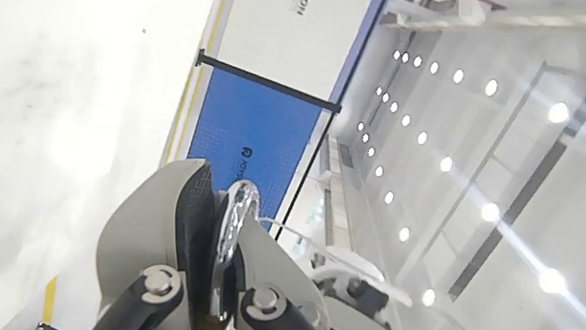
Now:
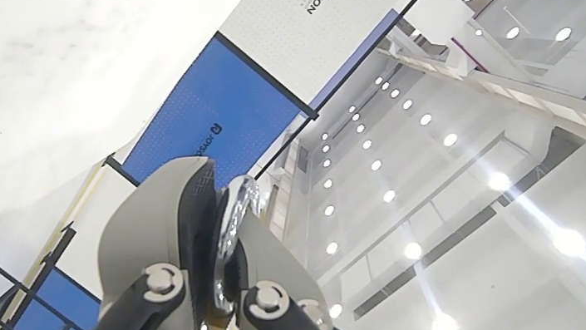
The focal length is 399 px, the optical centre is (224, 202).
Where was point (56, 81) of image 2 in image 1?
[28, 141]
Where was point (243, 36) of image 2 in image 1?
[242, 57]
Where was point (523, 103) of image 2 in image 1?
[554, 26]
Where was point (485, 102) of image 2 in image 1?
[513, 39]
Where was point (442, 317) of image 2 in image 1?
[546, 272]
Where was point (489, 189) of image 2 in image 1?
[551, 124]
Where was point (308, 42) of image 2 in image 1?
[309, 42]
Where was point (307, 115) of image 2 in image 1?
[330, 111]
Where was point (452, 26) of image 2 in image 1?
out of view
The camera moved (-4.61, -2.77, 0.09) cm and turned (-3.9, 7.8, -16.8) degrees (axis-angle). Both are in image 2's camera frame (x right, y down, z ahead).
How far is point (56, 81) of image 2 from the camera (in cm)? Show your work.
Same point in image 1: (28, 141)
Lens distortion: small
Corrected for the turn = (28, 141) rotated by (3.9, -7.8, 16.8) degrees = (-15, 39)
Parallax in x = -15 − 56 = -71 px
Pixels from centre = -15 − 224 = -239 px
Depth = (focal length × move right − pixels from centre × move ahead) ÷ parallax = (399 × (-4.61) − (-239) × 0.09) ÷ (-71) = (-1839.39 − (-21.51)) ÷ (-71) = -1817.88 ÷ (-71) = 25.6 cm
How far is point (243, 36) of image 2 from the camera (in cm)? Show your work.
Same point in image 1: (242, 57)
Lens distortion: small
Corrected for the turn = (242, 57) rotated by (3.9, -7.8, 16.8) degrees = (234, 30)
Parallax in x = 234 − 243 = -9 px, too small to triangulate
Estimated depth ≈ 313.6 cm
